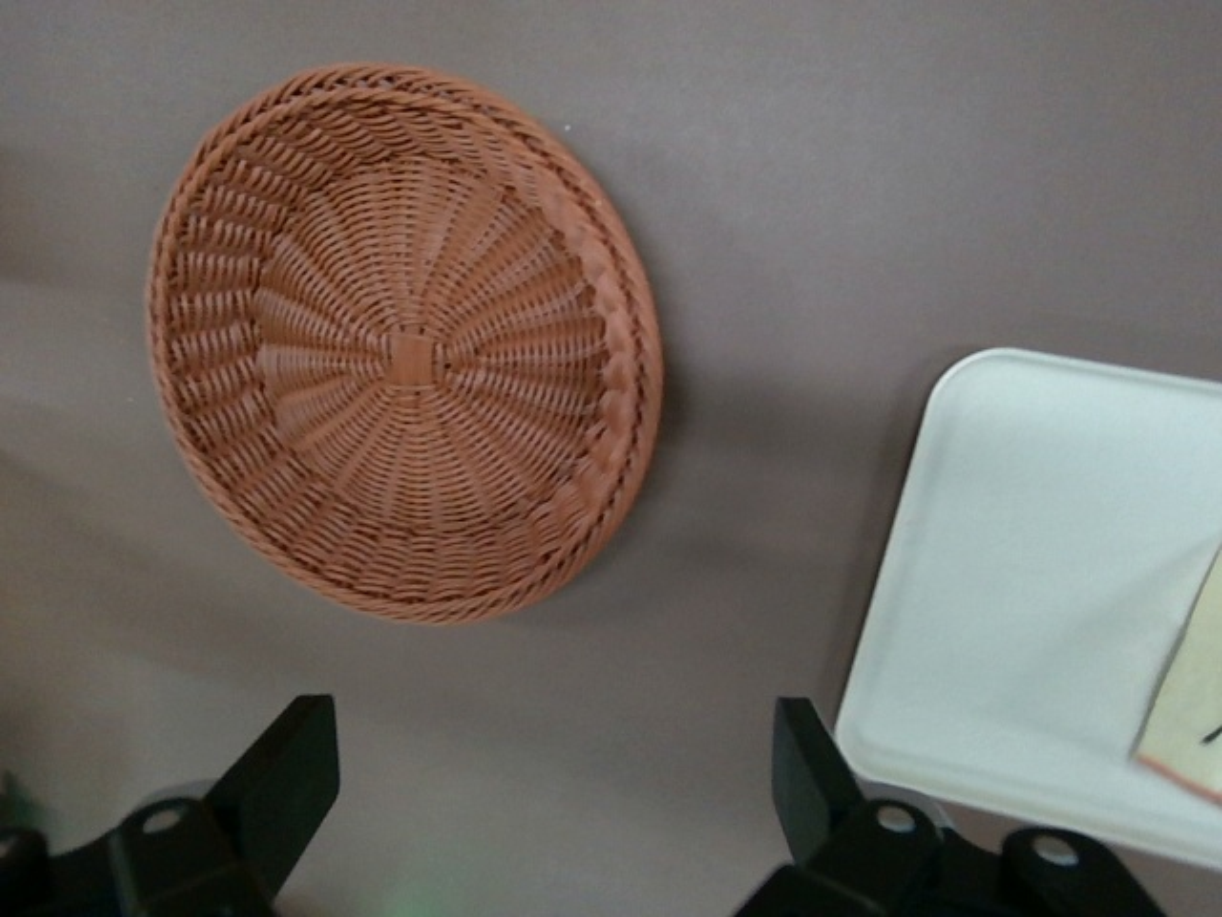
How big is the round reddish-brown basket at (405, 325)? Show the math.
Actual size ≈ 28.8 cm
Edges: (277, 88), (532, 599)
Size in pixels = √((532 − 277)² + (599 − 88)²) = 571 px
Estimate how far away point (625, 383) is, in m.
0.376
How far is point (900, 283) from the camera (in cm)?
37.7
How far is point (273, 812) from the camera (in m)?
0.120
